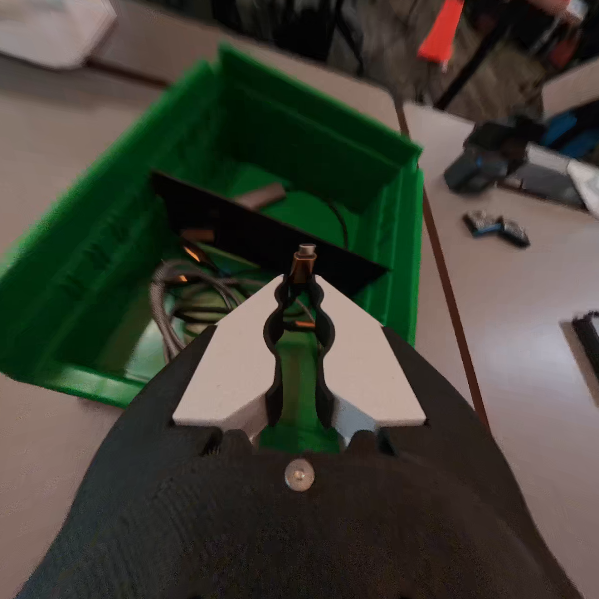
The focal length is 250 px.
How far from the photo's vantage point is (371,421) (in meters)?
0.063

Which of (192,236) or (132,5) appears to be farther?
(132,5)

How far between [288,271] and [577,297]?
1.690 ft

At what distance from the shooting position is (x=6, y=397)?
17.1 cm

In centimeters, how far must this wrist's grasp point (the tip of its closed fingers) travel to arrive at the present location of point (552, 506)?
37.3

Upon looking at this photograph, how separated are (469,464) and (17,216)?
0.337 metres

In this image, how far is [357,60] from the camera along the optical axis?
1.949 meters

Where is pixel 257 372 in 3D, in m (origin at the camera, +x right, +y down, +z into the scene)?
(-0.013, 0.022, 0.075)

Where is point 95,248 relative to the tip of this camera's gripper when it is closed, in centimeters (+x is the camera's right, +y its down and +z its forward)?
(-12.7, -1.7, 0.4)

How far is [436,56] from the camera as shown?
2.327 metres

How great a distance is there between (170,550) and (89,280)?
17.2cm

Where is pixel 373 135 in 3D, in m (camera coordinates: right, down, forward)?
(0.074, -0.164, 0.251)

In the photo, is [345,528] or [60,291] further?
[60,291]

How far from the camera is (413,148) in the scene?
25.2 cm

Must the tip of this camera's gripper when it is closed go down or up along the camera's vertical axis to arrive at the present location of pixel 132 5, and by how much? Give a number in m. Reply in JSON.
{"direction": "up", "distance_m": 0.402}

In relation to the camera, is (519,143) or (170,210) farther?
(519,143)

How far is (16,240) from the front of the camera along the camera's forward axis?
0.681 ft

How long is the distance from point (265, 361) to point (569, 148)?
3554mm

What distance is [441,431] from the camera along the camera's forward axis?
61 millimetres

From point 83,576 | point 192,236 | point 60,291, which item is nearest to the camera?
point 83,576

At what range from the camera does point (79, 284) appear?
15.3cm

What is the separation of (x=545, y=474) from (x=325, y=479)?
38.6 centimetres

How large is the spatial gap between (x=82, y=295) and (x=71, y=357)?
1.68 inches

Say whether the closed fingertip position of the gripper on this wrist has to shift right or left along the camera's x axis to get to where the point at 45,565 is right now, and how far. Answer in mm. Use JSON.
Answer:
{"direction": "left", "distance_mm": 42}

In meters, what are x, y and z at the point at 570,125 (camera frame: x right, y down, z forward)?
(2.354, -1.507, 2.181)

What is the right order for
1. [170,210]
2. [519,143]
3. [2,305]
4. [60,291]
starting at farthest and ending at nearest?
[519,143] > [170,210] > [60,291] > [2,305]

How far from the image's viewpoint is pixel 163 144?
18.8 centimetres
